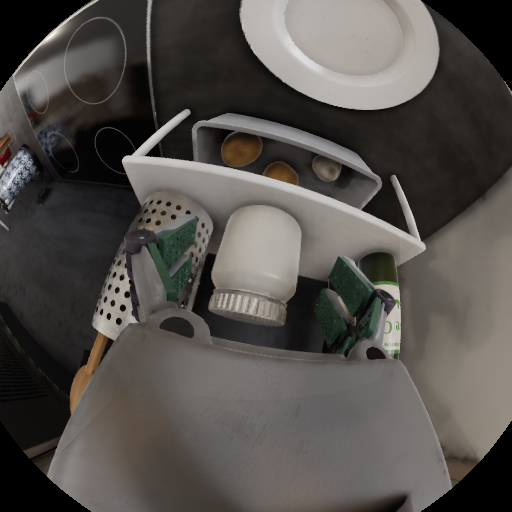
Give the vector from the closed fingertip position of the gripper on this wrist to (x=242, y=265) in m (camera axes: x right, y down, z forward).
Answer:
(-0.016, -0.002, 0.025)

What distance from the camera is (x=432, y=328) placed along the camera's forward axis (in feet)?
0.902

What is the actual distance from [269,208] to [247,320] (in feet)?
0.386

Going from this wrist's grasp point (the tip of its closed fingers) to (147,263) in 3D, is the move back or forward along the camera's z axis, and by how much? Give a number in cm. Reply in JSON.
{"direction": "back", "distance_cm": 7.1}

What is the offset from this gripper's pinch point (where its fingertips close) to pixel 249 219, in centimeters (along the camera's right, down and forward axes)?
(-1.1, -4.6, 4.8)

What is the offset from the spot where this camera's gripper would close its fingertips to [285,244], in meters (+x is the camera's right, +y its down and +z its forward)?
(0.023, -0.021, 0.042)

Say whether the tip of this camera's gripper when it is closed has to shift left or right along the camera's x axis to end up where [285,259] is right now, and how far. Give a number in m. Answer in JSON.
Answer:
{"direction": "right", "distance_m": 0.022}

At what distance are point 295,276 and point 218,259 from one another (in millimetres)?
76

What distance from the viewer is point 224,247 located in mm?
176

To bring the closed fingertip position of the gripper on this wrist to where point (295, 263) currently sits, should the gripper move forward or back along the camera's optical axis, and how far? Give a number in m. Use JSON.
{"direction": "forward", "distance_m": 0.048}

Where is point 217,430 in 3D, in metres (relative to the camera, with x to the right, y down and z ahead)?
(-0.006, 0.026, 0.018)

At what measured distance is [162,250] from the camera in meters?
0.079

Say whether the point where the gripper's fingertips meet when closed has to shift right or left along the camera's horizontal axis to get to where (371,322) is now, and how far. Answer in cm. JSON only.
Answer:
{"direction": "right", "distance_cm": 4.1}

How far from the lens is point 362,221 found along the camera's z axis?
0.570 feet

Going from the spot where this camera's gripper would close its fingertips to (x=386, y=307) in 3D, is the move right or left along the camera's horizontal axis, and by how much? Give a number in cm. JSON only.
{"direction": "right", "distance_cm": 6.4}

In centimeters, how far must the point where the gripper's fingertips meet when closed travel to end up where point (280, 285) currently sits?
3.6

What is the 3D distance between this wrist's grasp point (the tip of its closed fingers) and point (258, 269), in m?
0.023

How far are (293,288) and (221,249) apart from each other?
0.080m

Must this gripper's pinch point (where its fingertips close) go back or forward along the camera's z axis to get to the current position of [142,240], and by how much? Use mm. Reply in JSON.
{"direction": "back", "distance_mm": 61}

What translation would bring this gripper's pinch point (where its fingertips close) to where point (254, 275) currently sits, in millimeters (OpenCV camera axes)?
(-6, 6, 22)
